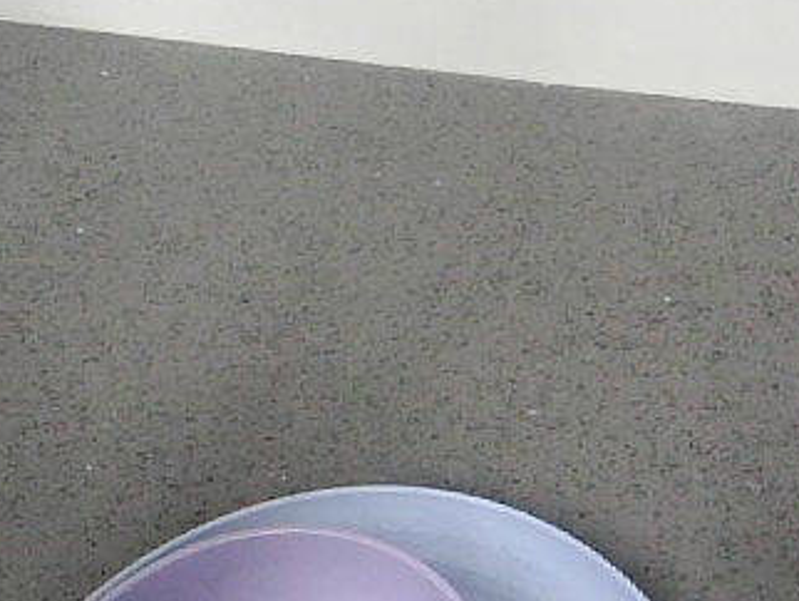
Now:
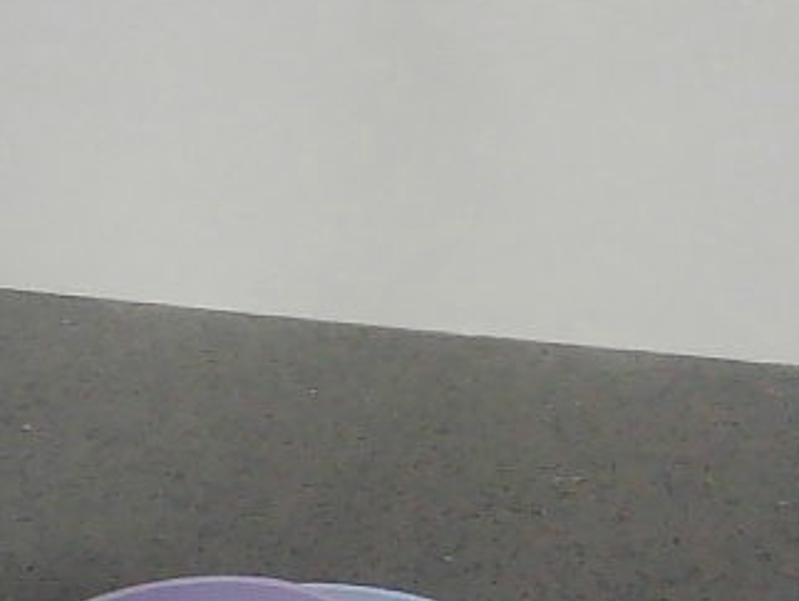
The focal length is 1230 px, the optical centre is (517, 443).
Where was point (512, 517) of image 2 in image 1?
[598, 355]
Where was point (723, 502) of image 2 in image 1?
out of view
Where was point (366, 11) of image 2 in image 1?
out of view
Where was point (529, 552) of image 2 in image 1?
[617, 403]
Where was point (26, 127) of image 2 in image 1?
out of view
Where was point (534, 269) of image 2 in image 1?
[622, 11]
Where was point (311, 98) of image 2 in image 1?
out of view
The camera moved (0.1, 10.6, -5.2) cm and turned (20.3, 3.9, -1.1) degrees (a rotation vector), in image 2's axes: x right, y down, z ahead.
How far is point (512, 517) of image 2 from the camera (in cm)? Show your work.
In image 1: (598, 355)
Lens distortion: small
With the camera's turn undone = (598, 355) rotated by (-20.3, -3.9, 1.1) degrees = (512, 801)
Parallax in y = 801 - 517 = 284 px
Pixels from centre = 801 - 443 = 358 px
Depth = (focal length * move down - pixels from centre * move ahead) / parallax = (1230 * 10.6 - 358 * (-5.2)) / 284 = (13038 - (-1861.6)) / 284 = 14899.6 / 284 = 52.5 cm
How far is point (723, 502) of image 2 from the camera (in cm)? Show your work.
In image 1: out of view, so can't triangulate
Depth ≈ 53.5 cm
